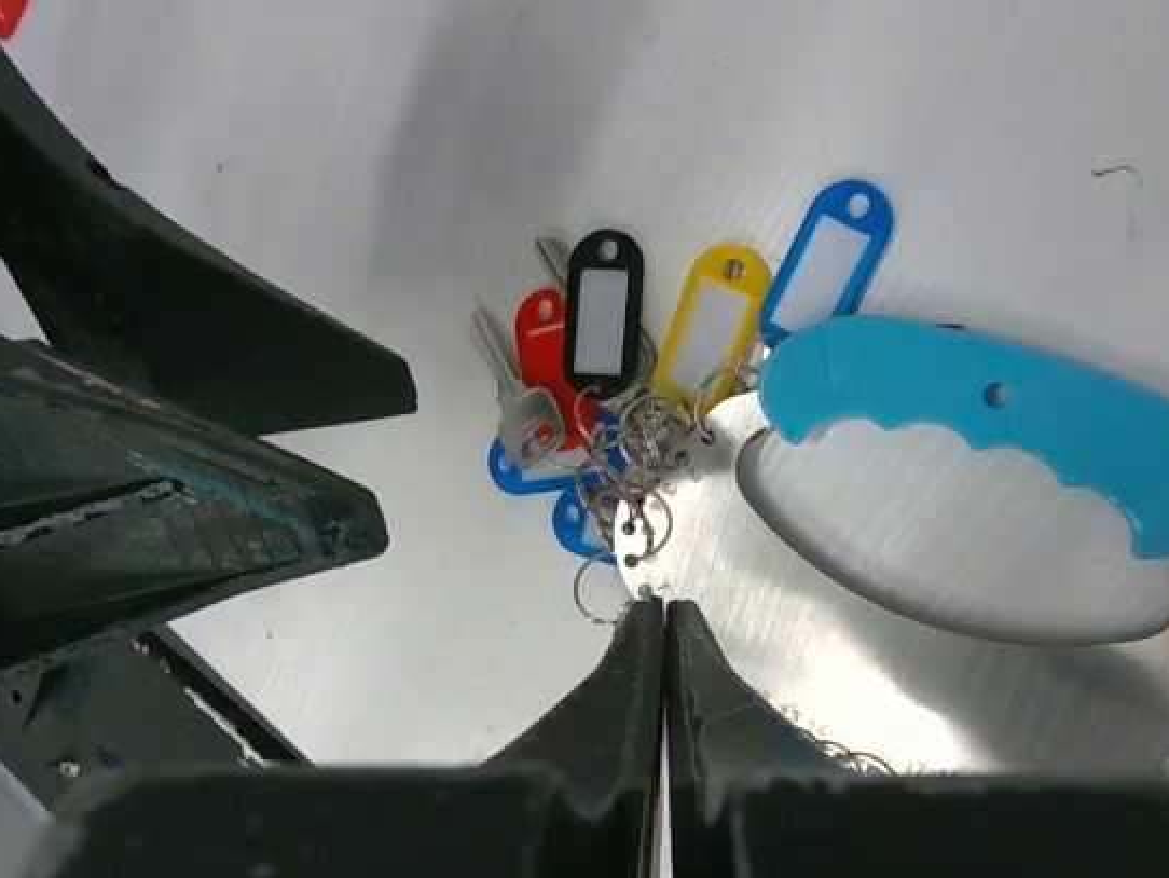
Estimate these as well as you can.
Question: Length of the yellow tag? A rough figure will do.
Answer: around 4 centimetres

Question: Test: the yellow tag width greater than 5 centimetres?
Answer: nope

